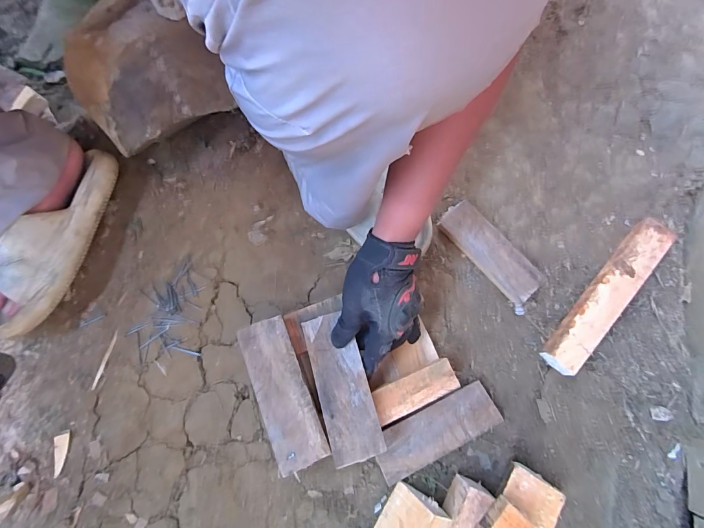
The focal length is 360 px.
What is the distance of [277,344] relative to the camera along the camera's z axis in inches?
17.51

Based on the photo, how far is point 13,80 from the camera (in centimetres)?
56.6

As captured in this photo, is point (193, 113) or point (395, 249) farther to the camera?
point (193, 113)

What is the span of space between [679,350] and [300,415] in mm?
543

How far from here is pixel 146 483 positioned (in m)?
0.484

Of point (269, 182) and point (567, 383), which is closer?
point (567, 383)

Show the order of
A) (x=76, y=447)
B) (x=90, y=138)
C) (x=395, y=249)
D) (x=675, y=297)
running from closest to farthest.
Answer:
(x=395, y=249), (x=76, y=447), (x=675, y=297), (x=90, y=138)

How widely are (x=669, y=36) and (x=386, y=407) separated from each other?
2.414ft

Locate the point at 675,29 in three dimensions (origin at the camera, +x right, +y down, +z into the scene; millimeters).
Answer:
(529, -384, 597)

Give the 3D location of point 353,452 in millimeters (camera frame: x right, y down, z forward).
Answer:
(1, 213, 413)

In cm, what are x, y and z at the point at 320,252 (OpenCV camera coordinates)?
(-4.9, -1.8, 57.4)

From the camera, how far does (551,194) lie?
59.0 centimetres

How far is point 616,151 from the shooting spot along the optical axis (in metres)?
0.589

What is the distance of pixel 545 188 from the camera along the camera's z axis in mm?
590

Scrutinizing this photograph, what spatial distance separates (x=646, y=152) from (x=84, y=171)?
87.8 cm

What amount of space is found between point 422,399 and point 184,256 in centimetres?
41.1

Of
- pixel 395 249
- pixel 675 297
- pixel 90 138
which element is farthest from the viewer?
pixel 90 138

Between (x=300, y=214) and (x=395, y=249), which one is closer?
(x=395, y=249)

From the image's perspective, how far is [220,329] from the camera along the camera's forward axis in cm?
54.1

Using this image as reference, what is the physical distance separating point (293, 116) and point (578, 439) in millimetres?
554

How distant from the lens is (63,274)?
0.497 meters

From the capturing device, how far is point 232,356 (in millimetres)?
530

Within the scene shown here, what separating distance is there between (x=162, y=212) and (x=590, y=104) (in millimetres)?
712
